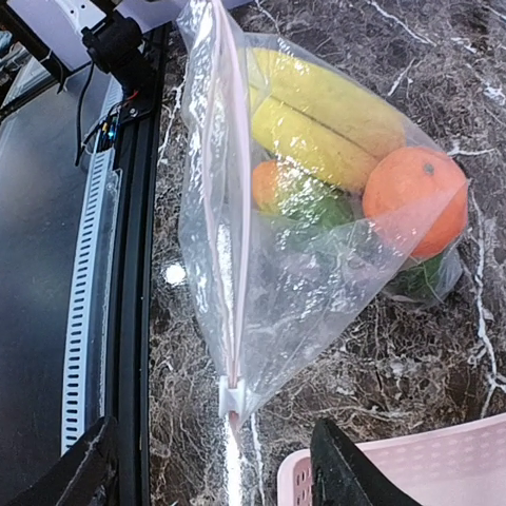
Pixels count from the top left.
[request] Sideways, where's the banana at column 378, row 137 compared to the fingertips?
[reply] 4.1 inches right, more or less.
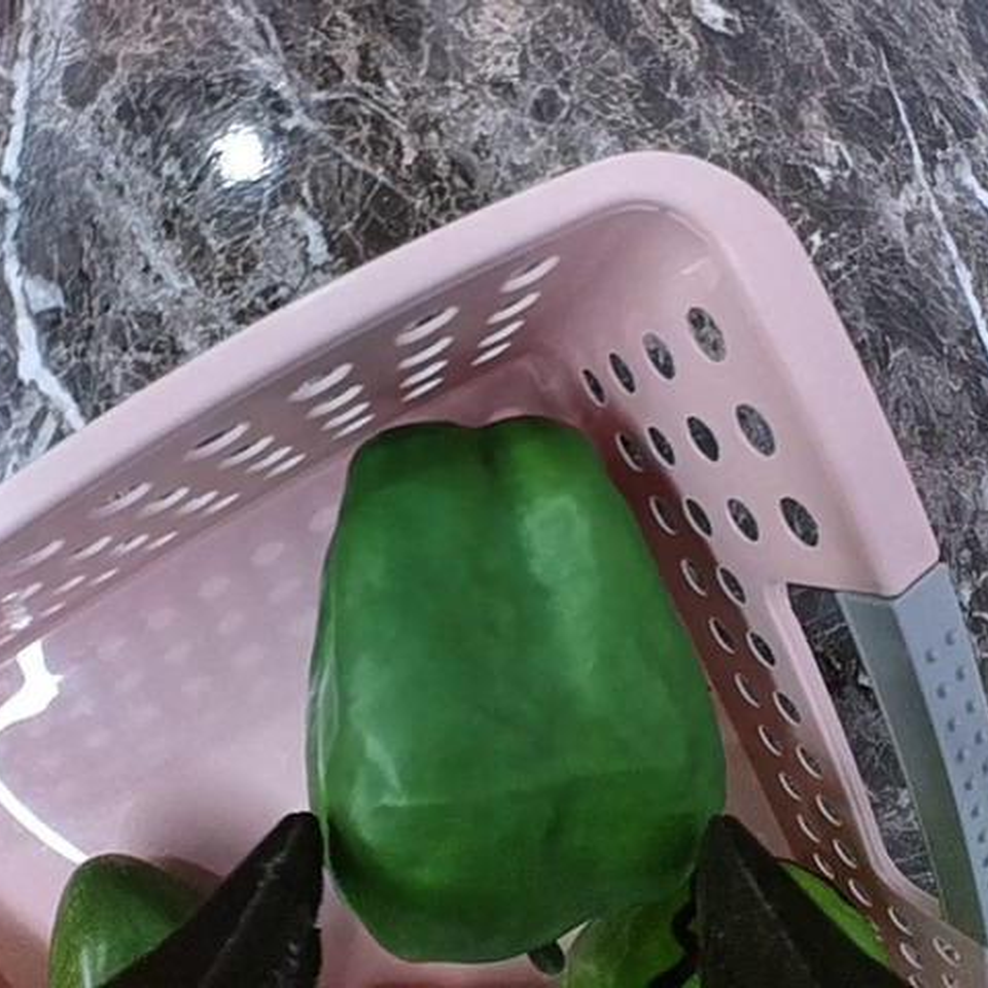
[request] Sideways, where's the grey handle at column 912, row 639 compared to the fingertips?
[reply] 2.1 inches right, more or less.
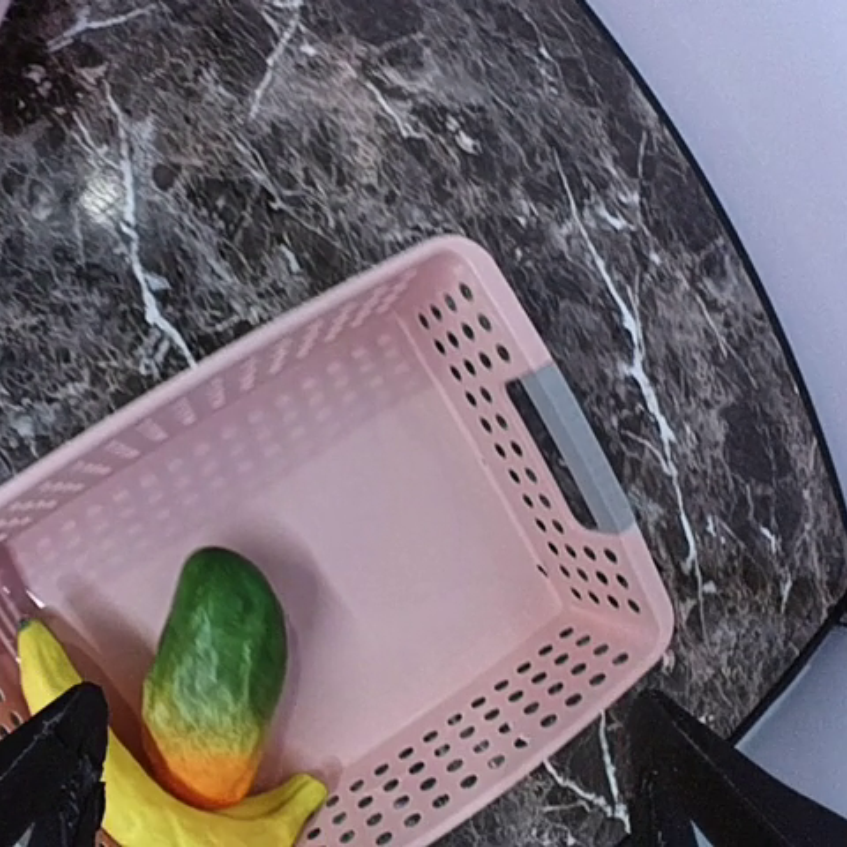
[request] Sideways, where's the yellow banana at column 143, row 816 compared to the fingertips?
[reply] 3.5 inches left, more or less.
